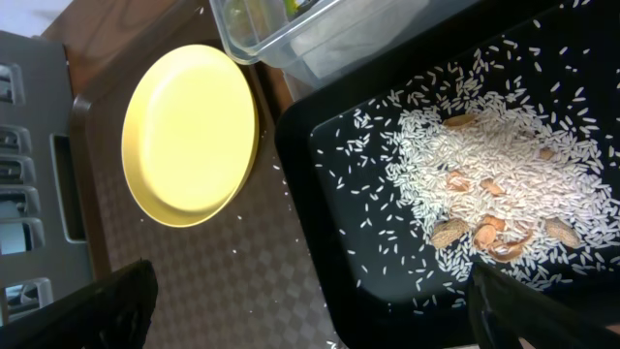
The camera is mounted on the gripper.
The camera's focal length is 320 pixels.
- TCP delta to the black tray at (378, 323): right 2.1 inches, down 5.2 inches and forward 3.8 inches
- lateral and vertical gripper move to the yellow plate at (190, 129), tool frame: left 4.9 inches and down 1.0 inches
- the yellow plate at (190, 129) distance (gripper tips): 11.0 inches
